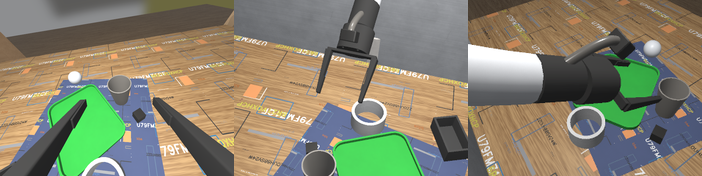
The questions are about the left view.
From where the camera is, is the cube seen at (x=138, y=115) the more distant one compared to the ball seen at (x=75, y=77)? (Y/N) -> N
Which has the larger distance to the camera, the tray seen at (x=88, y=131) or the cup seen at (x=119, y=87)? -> cup
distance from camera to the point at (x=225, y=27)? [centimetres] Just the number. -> 61.5
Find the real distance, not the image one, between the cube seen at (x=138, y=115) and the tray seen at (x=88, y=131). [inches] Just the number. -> 6.4
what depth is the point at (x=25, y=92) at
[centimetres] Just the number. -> 41.1
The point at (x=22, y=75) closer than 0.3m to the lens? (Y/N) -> N
